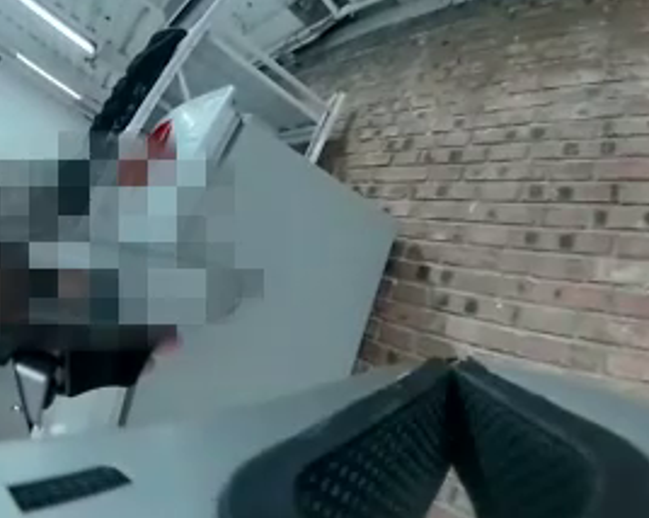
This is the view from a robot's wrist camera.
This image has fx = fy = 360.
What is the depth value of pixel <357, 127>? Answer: It's roughly 137.0 cm from the lens.
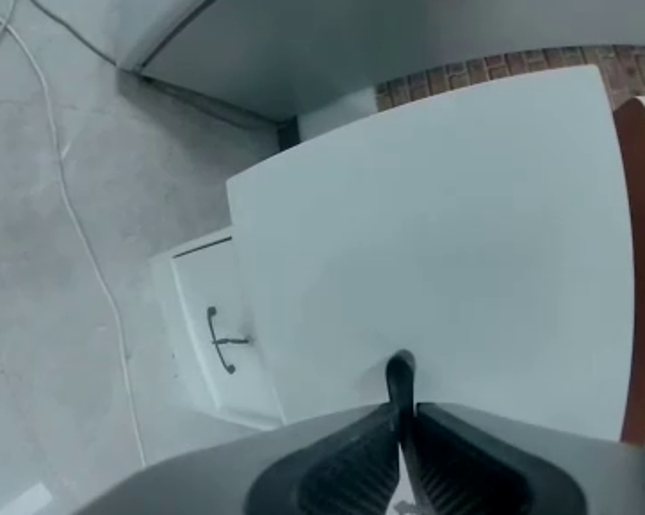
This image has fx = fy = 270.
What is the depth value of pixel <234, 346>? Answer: It's roughly 42.8 cm from the lens.
